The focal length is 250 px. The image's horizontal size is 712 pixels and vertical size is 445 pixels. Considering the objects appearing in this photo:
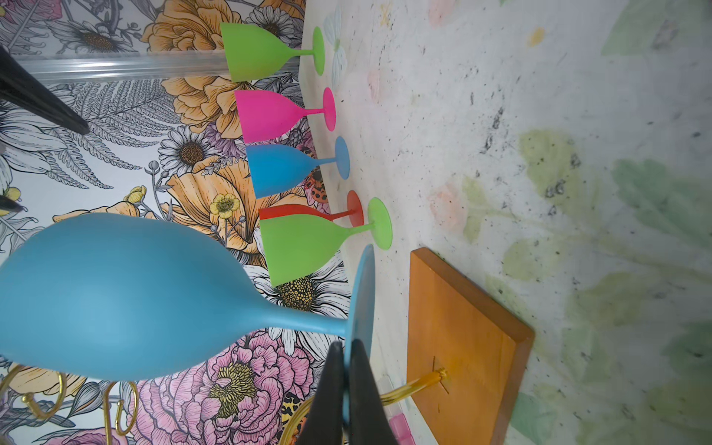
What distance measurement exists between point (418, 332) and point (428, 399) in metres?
0.079

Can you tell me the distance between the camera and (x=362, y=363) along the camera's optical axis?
0.263ft

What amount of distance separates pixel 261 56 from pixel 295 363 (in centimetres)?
59.7

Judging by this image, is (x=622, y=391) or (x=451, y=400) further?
(x=451, y=400)

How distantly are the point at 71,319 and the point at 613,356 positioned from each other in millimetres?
255

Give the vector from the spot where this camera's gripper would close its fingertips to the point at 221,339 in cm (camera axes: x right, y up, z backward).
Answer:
(-5.9, -0.3, -2.1)

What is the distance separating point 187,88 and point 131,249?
693 millimetres

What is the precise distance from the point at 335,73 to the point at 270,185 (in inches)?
8.26

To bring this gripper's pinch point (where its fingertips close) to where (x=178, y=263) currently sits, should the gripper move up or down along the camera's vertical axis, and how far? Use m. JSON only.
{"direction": "up", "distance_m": 0.029}

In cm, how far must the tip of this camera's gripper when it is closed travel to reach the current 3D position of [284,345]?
55.9

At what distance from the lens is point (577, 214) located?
0.136m

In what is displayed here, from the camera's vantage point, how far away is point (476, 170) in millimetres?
193

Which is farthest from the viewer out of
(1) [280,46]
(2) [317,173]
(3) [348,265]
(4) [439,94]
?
(2) [317,173]

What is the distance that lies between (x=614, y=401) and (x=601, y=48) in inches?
6.77

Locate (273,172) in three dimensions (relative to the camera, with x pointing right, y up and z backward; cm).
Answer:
(-12.1, 6.5, -40.5)

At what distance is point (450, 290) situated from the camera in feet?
0.720

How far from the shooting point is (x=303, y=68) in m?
0.623

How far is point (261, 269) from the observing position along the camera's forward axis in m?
0.602

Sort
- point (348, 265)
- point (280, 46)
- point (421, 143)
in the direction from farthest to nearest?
point (348, 265) → point (280, 46) → point (421, 143)

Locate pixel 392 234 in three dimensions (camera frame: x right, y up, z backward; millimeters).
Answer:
(61, -25, -347)

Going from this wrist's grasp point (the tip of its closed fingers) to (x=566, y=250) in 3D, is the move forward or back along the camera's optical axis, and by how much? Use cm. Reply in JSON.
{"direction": "forward", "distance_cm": 5.0}

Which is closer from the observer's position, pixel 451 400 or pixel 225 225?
pixel 451 400

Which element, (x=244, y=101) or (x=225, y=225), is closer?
(x=244, y=101)

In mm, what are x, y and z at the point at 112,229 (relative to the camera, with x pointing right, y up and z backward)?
(-114, -6, -121)

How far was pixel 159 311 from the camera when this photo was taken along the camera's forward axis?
0.104m

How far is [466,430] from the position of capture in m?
0.236

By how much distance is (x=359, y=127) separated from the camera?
38.0 centimetres
